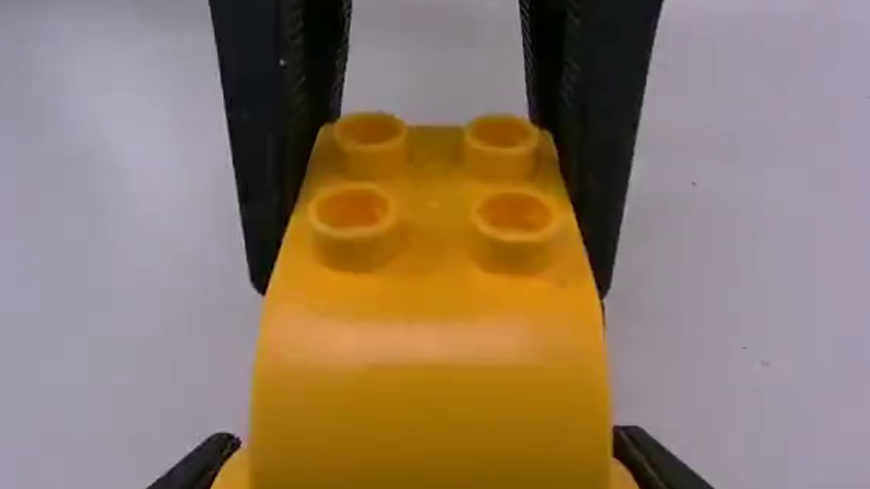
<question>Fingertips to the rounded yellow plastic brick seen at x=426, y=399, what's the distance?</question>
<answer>around 47 mm</answer>
